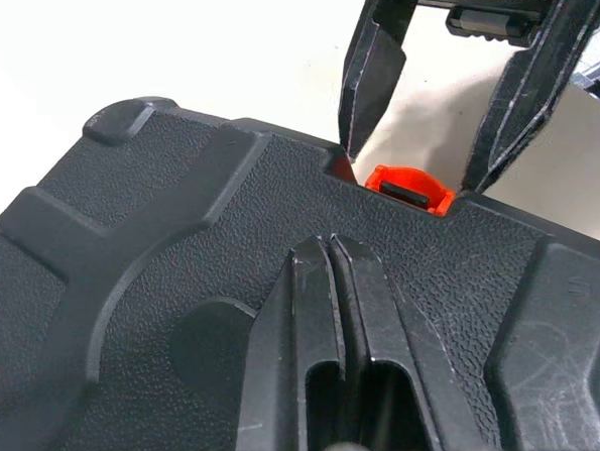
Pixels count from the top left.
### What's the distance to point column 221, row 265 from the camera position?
Measured from the camera, point column 221, row 265 is 4.6 inches away.

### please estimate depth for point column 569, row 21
Measured from the camera, point column 569, row 21 is 4.4 inches away.

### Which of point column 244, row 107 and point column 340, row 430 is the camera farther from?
Between point column 244, row 107 and point column 340, row 430, the more distant from the lens is point column 244, row 107.

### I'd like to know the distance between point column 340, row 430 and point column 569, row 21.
Measured point to point, point column 340, row 430 and point column 569, row 21 are 4.8 inches apart.

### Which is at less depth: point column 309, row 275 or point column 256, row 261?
Weighing point column 309, row 275 against point column 256, row 261 for camera distance, the nearer is point column 309, row 275.

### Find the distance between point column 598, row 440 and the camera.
Point column 598, row 440 sits 3.2 inches from the camera.

